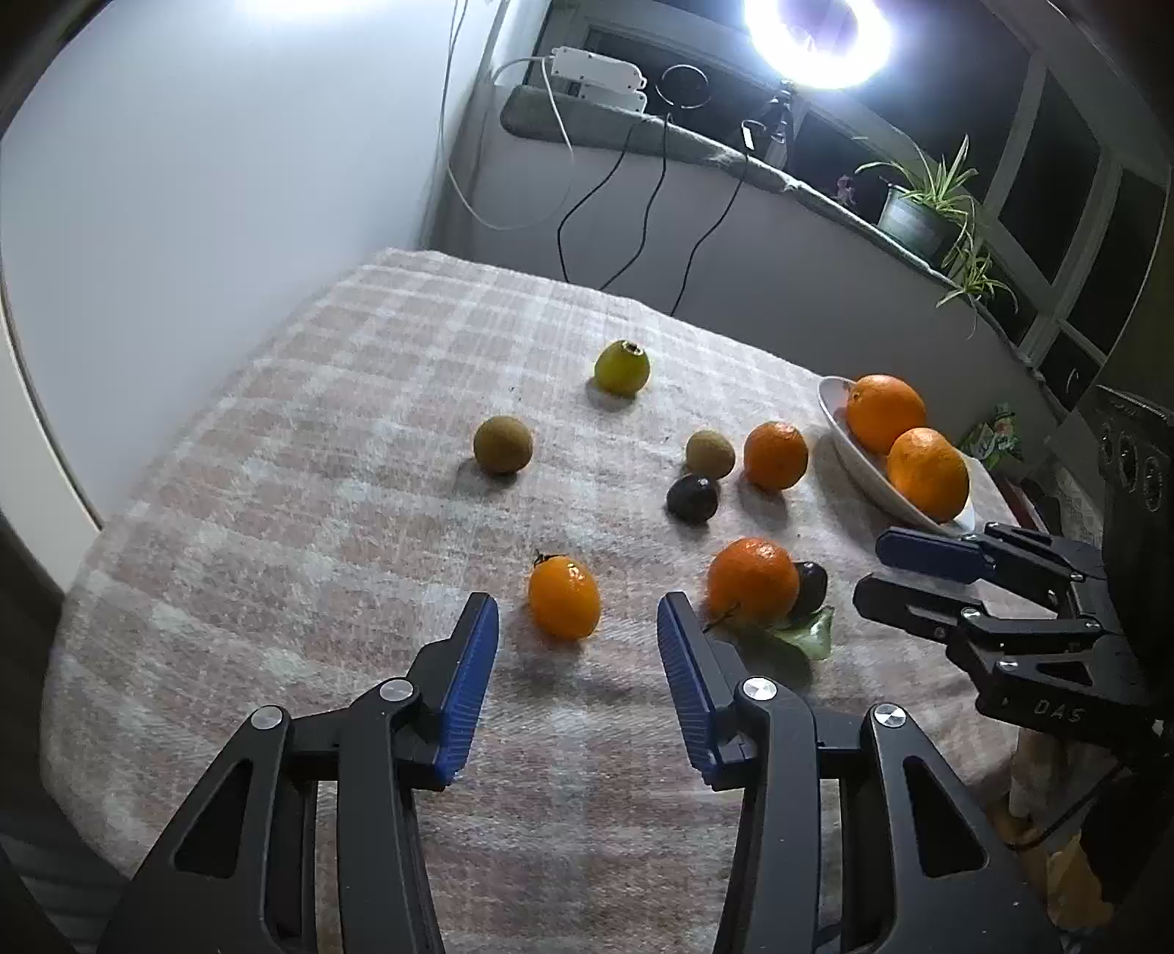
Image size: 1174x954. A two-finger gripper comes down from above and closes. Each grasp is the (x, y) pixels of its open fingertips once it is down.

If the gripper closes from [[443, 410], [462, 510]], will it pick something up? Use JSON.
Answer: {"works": false, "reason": "misses"}

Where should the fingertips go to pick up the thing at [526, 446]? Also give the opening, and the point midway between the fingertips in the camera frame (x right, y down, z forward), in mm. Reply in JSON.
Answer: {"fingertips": [[446, 465], [545, 443]], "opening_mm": 50, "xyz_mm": [-36, -16, 201]}

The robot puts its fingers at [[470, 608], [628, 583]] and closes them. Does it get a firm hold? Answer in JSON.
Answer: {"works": true}

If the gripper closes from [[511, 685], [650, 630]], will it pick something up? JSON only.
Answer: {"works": false, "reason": "slips"}

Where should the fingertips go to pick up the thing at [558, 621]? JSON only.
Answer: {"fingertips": [[499, 622], [611, 596]]}

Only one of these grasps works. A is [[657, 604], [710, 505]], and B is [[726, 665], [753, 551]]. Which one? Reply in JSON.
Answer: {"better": "B", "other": "slips"}

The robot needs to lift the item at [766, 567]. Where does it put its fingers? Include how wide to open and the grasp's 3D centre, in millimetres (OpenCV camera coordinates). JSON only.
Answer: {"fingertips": [[689, 559], [836, 640]], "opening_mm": 81, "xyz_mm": [81, 49, 178]}

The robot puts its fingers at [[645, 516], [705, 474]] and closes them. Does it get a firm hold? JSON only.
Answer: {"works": false, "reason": "blocked"}

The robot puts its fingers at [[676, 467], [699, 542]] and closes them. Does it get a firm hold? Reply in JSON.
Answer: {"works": true}

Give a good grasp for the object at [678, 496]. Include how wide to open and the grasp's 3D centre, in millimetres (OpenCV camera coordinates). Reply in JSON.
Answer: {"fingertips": [[656, 493], [724, 511]], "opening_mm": 37, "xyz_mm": [55, 7, 216]}

